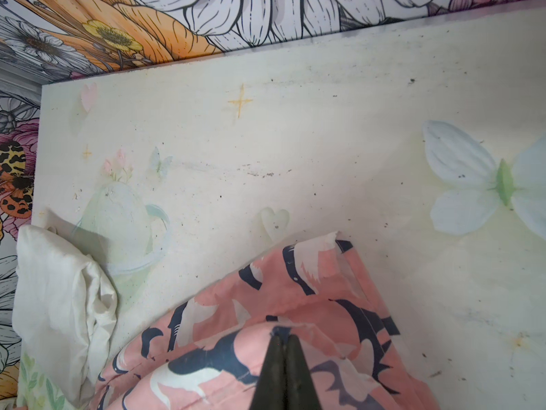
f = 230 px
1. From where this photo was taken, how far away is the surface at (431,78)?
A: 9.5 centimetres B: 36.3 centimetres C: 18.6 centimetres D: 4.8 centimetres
C
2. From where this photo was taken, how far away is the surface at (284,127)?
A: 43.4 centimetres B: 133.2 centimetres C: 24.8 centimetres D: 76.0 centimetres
C
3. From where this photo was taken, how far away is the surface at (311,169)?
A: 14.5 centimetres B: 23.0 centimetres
B
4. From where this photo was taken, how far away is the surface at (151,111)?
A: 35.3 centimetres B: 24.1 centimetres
A
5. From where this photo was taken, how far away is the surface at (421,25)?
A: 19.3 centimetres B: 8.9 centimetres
A
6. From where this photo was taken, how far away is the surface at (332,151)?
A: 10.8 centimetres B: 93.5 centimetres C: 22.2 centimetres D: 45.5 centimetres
C
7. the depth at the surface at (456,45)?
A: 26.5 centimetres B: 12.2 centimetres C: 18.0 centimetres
C
